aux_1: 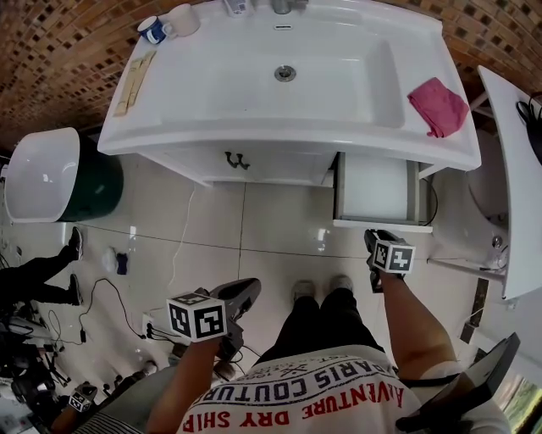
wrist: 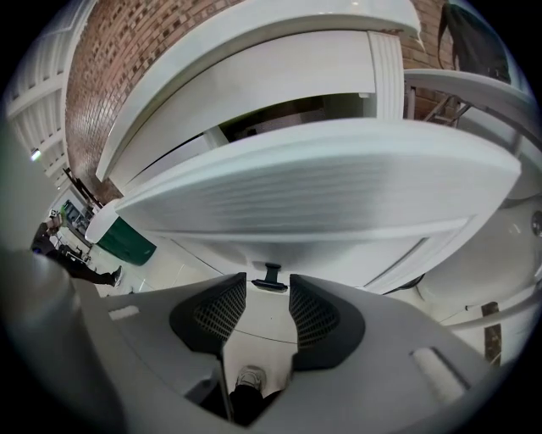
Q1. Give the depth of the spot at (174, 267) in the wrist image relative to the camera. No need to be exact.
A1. 82cm

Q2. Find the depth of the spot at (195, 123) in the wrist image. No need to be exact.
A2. 18cm

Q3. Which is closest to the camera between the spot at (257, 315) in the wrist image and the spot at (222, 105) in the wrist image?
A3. the spot at (222, 105) in the wrist image

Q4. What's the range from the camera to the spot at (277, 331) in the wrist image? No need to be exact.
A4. 43cm

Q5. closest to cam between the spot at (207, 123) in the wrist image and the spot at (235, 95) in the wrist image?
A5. the spot at (235, 95) in the wrist image

